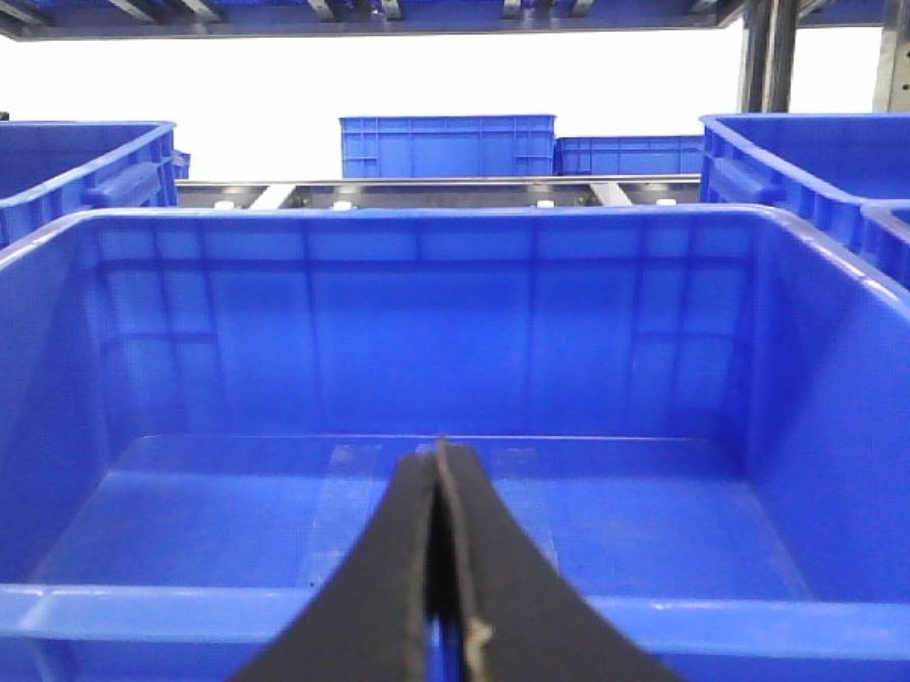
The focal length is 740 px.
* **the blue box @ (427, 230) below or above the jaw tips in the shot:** above
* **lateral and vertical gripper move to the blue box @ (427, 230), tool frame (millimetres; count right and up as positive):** (-2, -45)
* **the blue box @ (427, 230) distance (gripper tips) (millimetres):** 340
